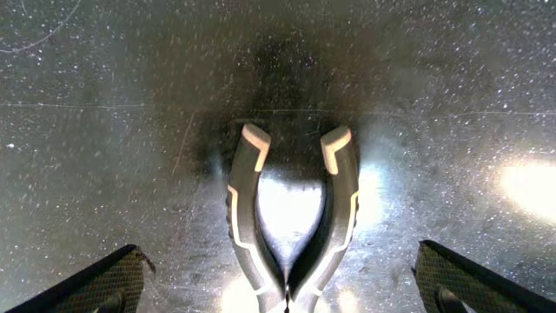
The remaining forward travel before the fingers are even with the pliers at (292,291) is 2 cm.
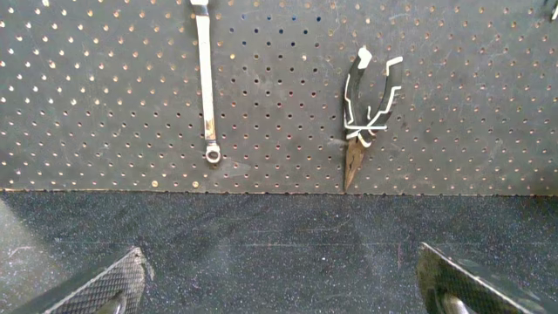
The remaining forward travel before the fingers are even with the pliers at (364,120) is 26 cm.
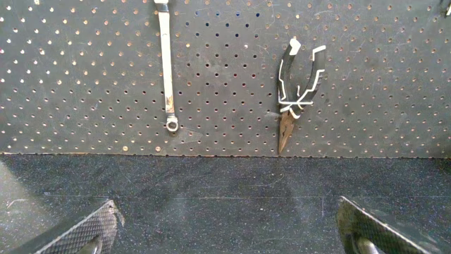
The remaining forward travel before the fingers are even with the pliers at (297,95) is 26 cm.
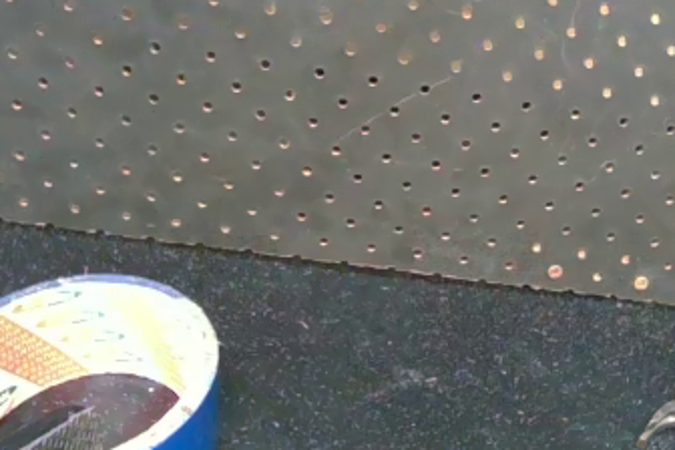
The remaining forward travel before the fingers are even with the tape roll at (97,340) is 13 cm.
